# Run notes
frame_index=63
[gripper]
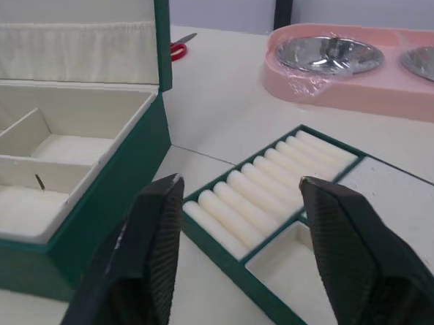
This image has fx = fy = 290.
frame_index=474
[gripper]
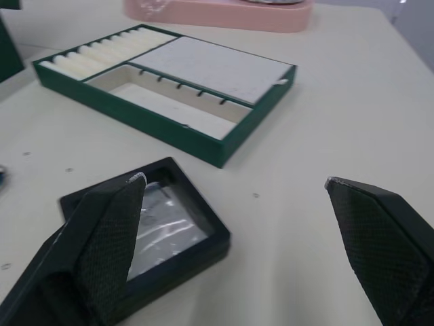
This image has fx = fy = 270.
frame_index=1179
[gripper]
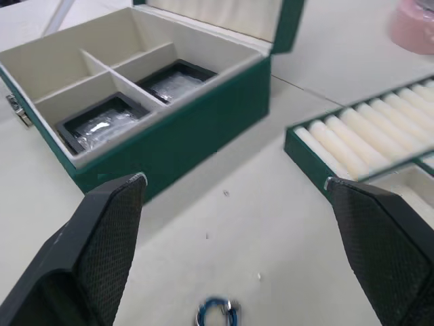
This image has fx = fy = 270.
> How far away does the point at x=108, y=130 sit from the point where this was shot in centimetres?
~24.3 centimetres.
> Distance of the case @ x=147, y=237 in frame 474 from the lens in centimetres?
~14.1 centimetres.
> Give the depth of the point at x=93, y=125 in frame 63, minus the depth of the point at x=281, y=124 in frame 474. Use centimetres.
4.8 centimetres.
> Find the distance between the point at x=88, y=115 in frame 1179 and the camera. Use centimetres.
~25.5 centimetres.
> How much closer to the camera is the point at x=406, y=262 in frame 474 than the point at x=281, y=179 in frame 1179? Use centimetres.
13.4 centimetres.
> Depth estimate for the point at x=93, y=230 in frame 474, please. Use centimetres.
~6.1 centimetres.
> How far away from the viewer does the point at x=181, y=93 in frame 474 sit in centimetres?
~24.2 centimetres.
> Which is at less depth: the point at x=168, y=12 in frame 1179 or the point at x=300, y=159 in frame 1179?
The point at x=300, y=159 in frame 1179.
